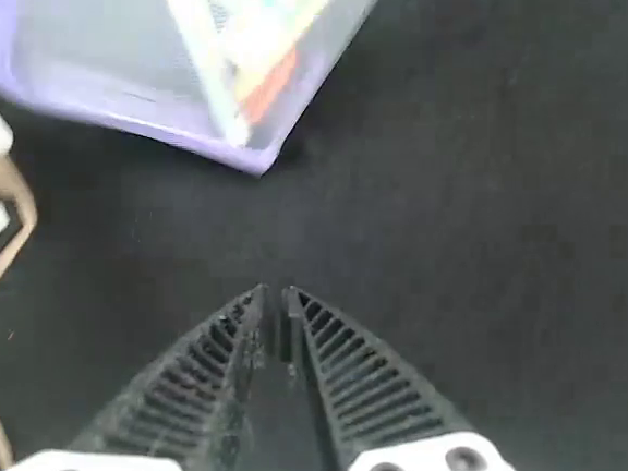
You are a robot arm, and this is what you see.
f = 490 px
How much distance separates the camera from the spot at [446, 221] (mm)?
258 millimeters, roughly.
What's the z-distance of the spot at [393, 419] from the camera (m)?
Around 0.090 meters.
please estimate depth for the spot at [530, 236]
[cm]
The spot at [530, 236] sits about 26.6 centimeters away.
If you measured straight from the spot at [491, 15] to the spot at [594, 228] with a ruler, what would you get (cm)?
12.9 centimeters
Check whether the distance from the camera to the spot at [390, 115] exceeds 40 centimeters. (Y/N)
N
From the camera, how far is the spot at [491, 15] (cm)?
Estimated at 25.9 centimeters.
